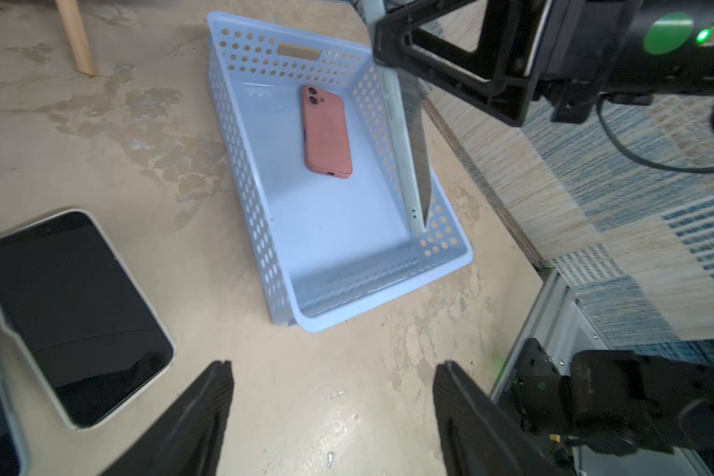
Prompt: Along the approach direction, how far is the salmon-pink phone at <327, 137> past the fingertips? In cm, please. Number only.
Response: 35.4

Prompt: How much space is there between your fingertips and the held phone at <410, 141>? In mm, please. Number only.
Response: 118

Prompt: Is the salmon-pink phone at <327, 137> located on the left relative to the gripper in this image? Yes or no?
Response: yes

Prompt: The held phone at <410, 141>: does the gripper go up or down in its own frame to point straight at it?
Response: up

